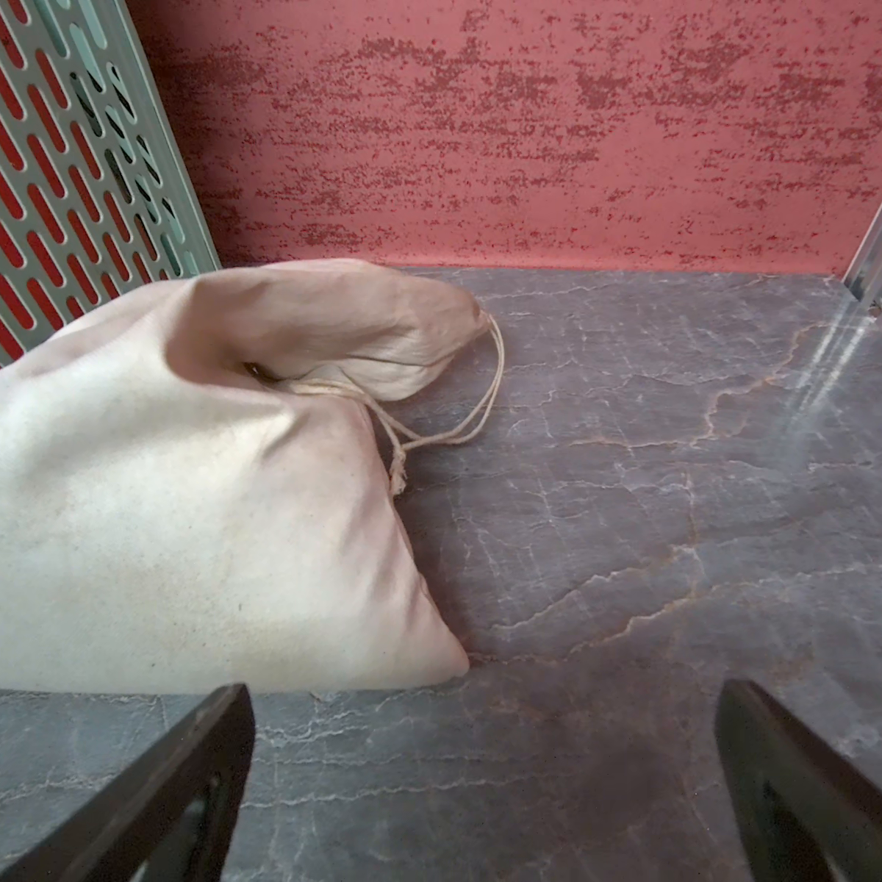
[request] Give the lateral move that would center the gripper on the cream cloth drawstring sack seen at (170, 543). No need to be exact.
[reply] 3 in left.
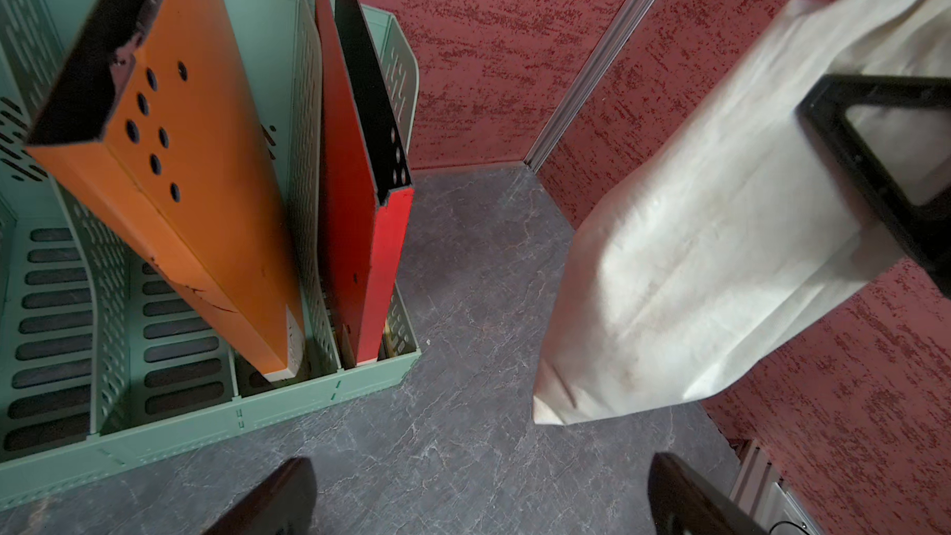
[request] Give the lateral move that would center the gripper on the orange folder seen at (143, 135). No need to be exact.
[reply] 5 in left.
